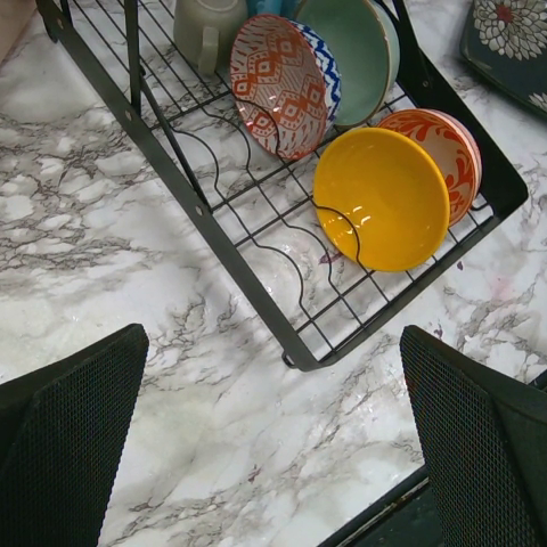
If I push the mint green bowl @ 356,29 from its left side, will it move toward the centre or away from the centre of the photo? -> Away from the centre.
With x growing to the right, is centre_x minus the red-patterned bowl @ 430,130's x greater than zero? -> No.
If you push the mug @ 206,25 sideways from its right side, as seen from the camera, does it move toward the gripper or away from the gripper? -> Away from the gripper.
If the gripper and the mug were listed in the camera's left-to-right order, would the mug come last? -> No.
